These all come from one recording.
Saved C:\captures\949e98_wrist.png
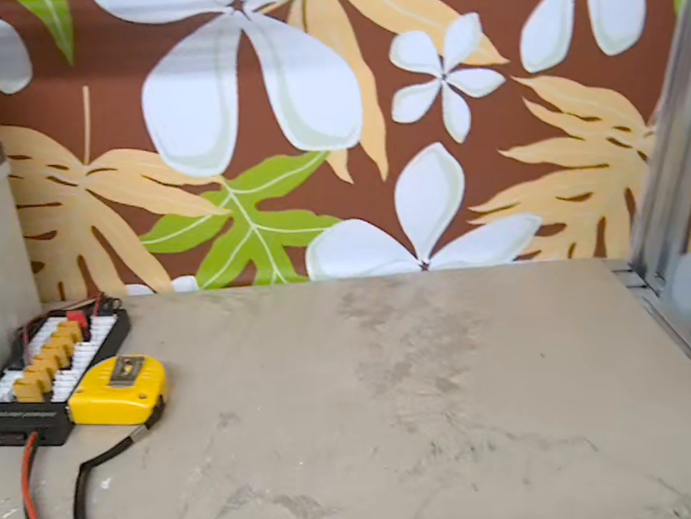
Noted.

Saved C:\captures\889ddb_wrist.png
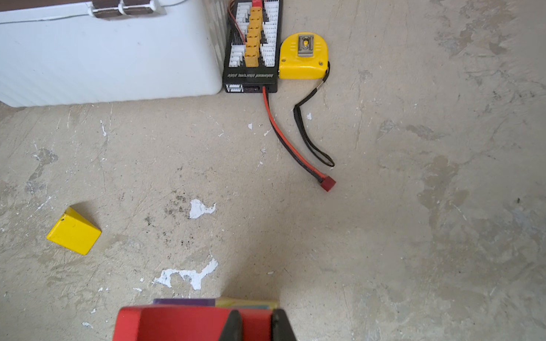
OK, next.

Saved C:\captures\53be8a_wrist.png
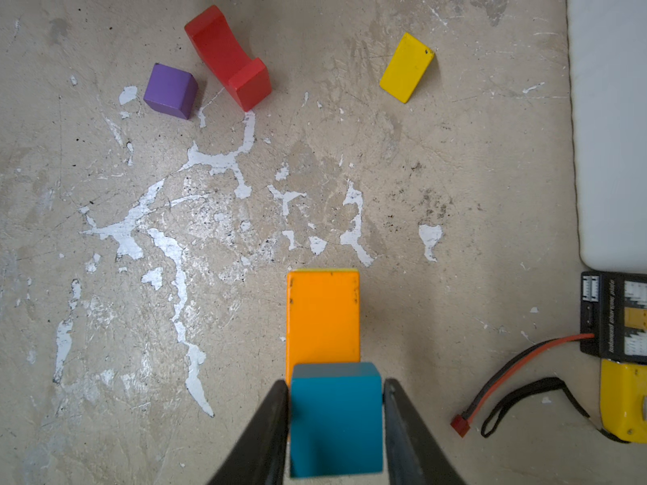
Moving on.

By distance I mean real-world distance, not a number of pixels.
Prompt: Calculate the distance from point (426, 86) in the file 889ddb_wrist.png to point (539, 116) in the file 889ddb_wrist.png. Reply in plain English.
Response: roughly 4.5in

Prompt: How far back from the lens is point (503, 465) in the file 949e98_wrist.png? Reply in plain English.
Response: I'd estimate 14.7in.

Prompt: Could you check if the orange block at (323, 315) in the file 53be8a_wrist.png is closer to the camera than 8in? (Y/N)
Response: Y

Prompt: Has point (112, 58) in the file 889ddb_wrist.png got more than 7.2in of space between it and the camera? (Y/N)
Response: Y

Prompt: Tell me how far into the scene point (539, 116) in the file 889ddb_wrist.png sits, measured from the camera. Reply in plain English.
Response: Depth: 11.5in.

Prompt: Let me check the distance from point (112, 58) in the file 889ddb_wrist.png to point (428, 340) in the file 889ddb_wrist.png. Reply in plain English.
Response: roughly 15.4in

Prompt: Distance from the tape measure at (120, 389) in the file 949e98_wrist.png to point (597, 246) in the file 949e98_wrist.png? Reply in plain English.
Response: Best guess: 18.5in.

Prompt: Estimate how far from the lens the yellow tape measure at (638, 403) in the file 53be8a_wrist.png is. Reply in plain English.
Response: Estimated at 8.2in.

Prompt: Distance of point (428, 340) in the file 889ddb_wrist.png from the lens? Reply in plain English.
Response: Around 8.8in.

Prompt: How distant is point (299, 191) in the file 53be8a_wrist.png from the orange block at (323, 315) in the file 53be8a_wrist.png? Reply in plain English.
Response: My estimate is 5.7in.

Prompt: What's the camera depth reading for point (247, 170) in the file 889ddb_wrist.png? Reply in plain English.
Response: 11.2in from the camera.

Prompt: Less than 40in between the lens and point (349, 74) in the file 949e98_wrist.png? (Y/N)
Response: Y

